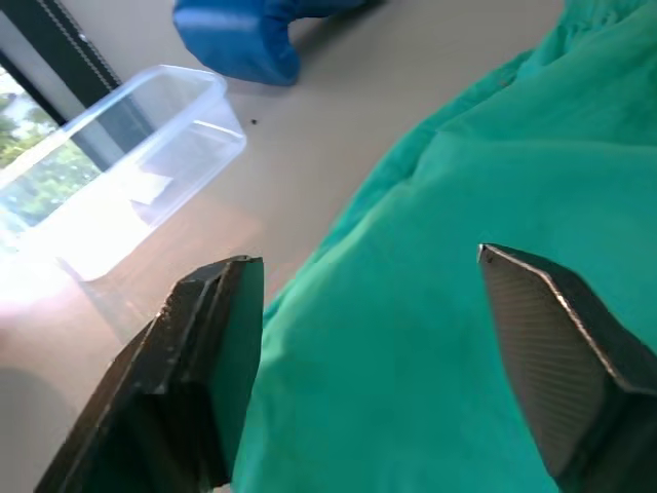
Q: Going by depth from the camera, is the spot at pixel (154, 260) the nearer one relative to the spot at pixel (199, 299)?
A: no
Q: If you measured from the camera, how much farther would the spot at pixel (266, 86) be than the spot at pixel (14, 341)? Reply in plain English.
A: The spot at pixel (266, 86) is more remote from the camera than the spot at pixel (14, 341) by 6 inches.
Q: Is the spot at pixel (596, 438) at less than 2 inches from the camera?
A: no
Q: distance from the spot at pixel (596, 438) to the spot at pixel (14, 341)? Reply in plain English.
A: The spot at pixel (14, 341) lies at a distance from the spot at pixel (596, 438) of about 14 inches.
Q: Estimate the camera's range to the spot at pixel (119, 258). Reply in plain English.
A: Along the camera's viewing axis, the spot at pixel (119, 258) is 13 inches out.
